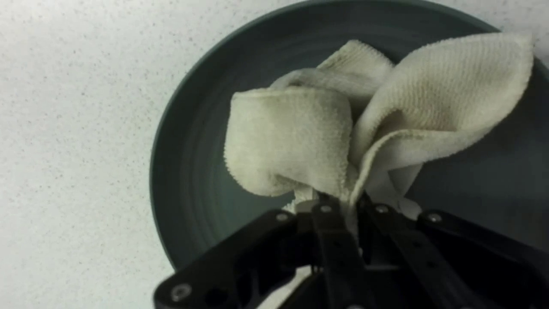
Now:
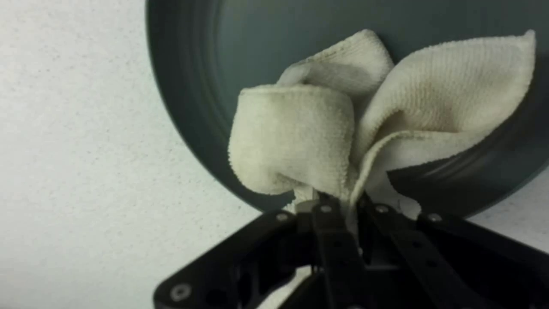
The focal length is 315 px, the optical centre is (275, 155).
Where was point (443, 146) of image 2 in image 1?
moved
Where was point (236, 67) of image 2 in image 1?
[233, 203]
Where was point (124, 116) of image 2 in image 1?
[119, 233]
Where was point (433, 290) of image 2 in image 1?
on the gripper
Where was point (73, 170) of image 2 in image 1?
[62, 277]
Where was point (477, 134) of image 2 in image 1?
moved
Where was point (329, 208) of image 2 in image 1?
on the gripper
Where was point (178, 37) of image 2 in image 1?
[178, 180]
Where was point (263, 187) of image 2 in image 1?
moved
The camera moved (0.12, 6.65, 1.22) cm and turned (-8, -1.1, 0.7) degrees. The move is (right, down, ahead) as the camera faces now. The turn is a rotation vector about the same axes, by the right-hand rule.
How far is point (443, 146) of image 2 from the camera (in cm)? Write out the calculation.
In image 1: it moved, so can't triangulate
Depth ≈ 14.3 cm
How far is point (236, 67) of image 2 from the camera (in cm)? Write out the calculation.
In image 1: (233, 203)
Lens distortion: small
With the camera's turn undone = (233, 203) rotated by (8, 1.1, -0.7) degrees = (240, 159)
Disparity in y = 159 − 67 = 92 px
Pixels from centre = 159 − 155 = 4 px
Depth = (focal length × move down − pixels from centre × move ahead) / disparity = (315 × 6.65 − 4 × 1.22) / 92 = (2094.75 − 4.88) / 92 = 2089.87 / 92 = 22.7 cm
